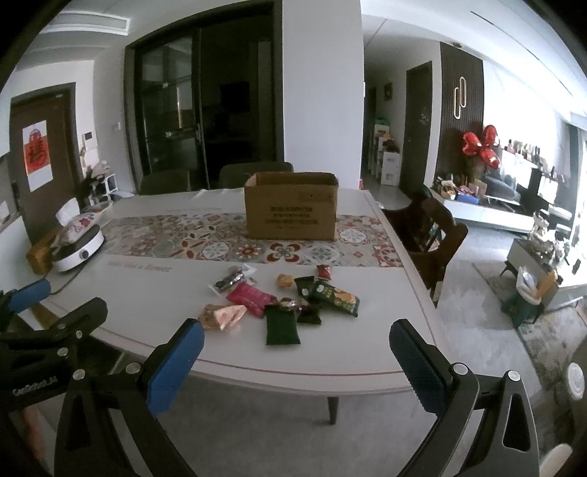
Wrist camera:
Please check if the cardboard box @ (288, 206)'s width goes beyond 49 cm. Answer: no
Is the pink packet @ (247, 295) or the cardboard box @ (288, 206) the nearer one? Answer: pink packet
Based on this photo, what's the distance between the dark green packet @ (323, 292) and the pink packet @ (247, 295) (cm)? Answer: 13.6
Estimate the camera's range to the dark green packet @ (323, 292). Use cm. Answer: 39.9
